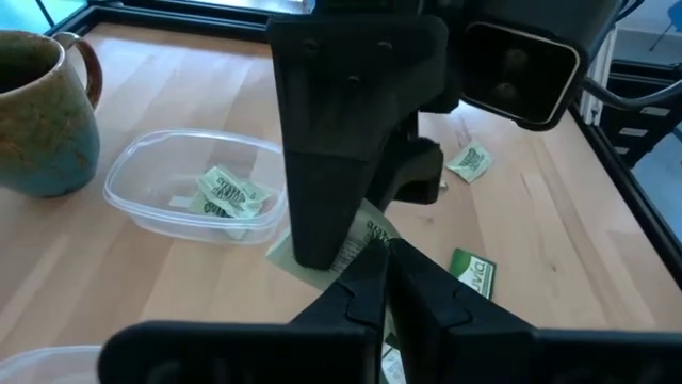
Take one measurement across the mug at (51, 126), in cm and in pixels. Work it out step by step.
Real size ≈ 13.1 cm
Endpoints: (51, 37), (51, 196)
Size in the image = 196 - 37 = 159 px
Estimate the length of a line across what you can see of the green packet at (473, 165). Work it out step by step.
Real size ≈ 3.4 cm
Endpoints: (461, 153), (481, 173)
Size in the image = √((481 - 461)² + (173 - 153)²) = 28 px
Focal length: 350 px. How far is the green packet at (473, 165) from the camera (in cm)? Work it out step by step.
Distance from the camera = focal length × real size / size in the image = 350 × 3.4 / 28 = 42.5 cm
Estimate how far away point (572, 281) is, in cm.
31.3
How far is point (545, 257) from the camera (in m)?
0.326
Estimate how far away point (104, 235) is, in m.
0.291
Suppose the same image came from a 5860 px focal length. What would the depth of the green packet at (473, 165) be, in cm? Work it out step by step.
Distance from the camera = focal length × real size / size in the image = 5860 × 3.4 / 28 = 711.6 cm
